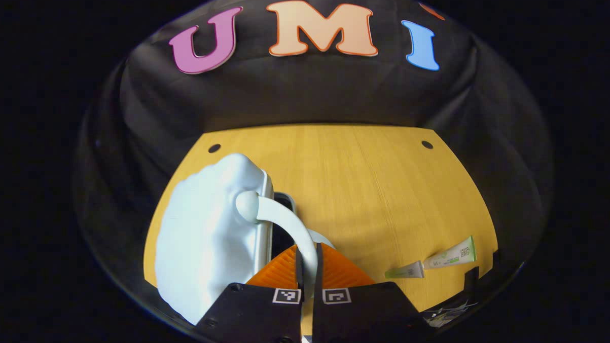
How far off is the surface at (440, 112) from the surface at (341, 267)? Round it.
Roughly 0.70 m.

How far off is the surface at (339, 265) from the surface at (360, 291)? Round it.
Roughly 0.04 m.

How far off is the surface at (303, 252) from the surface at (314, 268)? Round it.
Roughly 0.02 m.

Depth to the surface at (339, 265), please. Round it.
Roughly 0.10 m.

